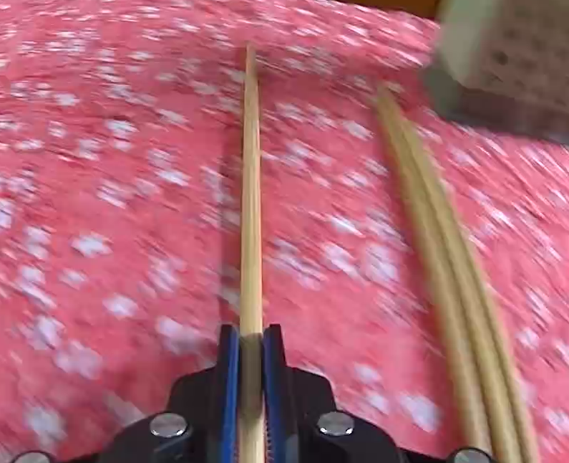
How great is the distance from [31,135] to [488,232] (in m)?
0.212

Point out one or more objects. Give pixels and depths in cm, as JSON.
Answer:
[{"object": "bamboo chopstick", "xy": [251, 194], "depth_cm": 16.6}, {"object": "perforated metal utensil holder", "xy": [551, 24], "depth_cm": 17.8}]

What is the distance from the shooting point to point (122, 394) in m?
0.116

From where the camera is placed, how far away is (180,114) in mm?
197

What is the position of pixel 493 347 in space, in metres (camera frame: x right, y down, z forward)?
(0.075, 0.041, 0.141)

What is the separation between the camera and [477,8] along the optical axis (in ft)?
0.618

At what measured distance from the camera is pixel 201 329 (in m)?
0.133

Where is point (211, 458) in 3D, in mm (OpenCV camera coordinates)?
(-11, 37, 65)

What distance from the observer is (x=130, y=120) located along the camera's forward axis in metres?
0.190

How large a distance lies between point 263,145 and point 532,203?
5.43 inches

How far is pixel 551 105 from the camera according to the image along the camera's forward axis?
22.1 centimetres

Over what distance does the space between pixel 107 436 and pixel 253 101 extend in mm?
159

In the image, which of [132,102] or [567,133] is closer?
[132,102]

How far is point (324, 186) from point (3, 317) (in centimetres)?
13.3

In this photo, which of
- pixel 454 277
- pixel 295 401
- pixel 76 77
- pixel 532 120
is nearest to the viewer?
pixel 295 401

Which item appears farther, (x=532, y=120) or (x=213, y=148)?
(x=532, y=120)

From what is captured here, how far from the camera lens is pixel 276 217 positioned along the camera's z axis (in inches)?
6.56

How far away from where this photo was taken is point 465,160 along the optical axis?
0.210 m
